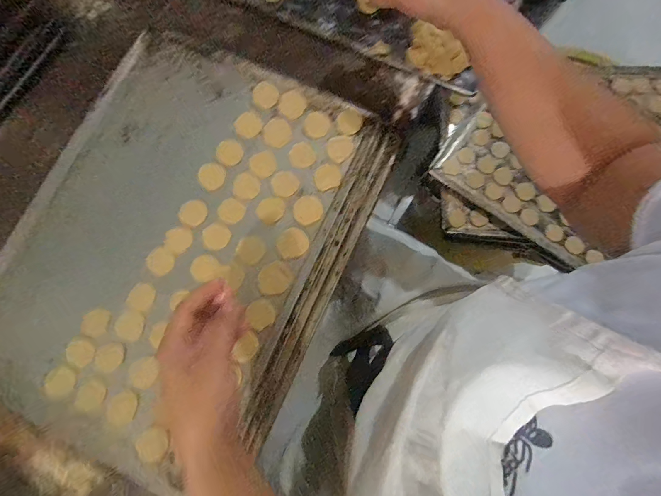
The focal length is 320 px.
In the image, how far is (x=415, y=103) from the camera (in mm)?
417

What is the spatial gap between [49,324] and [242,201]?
0.246 m

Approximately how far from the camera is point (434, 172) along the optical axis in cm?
58.1

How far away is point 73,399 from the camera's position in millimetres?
340

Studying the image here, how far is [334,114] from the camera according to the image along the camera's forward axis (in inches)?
15.41

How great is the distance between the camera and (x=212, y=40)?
42.1cm

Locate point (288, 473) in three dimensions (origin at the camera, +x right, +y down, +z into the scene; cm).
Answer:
(-7.2, 38.5, 55.4)

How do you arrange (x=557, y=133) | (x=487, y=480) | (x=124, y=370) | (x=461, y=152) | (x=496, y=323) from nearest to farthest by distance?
(x=487, y=480) → (x=496, y=323) → (x=557, y=133) → (x=124, y=370) → (x=461, y=152)

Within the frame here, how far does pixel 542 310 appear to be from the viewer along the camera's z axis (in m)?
0.218

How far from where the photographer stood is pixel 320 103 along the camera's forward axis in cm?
39.4

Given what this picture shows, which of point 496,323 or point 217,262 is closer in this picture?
point 496,323

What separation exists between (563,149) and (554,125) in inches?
0.91

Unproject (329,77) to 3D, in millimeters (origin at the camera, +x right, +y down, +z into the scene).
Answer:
(-1, -217, 413)

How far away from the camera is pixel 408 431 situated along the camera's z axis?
237mm

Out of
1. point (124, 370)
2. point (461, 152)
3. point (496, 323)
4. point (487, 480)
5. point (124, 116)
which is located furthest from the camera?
point (461, 152)

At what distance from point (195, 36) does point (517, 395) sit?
0.516m

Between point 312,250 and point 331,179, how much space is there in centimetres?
8.6

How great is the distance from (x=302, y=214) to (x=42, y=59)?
1.399ft

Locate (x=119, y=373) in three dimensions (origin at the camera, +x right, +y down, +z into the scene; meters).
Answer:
(-0.226, 0.134, 0.347)

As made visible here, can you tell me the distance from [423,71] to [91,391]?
0.535 metres

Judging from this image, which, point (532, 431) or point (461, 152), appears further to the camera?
point (461, 152)

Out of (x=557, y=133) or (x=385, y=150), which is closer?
(x=557, y=133)

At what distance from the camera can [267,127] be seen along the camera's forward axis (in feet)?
1.288
